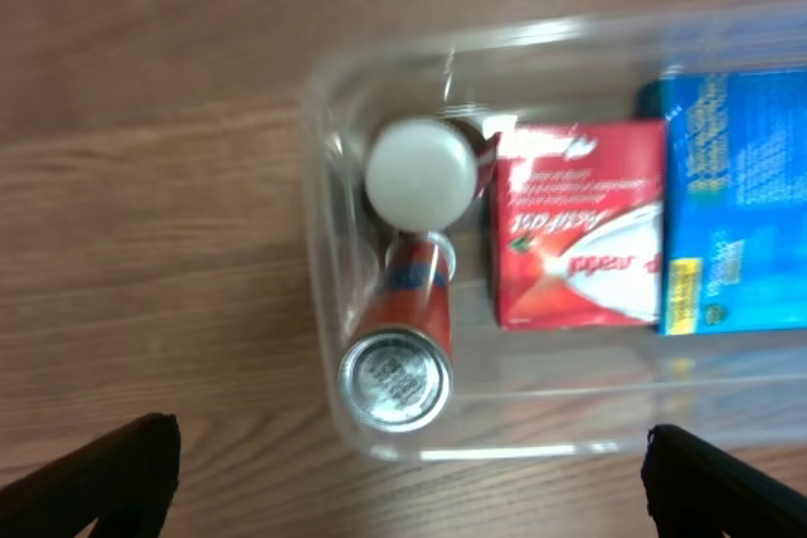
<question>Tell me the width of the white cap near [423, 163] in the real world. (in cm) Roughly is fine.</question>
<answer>I'd put it at 3 cm.</answer>
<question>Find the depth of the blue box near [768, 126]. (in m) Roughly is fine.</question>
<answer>Roughly 0.20 m.</answer>
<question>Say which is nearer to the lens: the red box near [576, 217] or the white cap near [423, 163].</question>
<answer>The white cap is closer.</answer>
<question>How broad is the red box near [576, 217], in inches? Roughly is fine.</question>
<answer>I'd say 3 in.</answer>
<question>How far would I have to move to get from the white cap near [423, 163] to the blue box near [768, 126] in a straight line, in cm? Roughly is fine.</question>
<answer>Best guess: 16 cm.</answer>
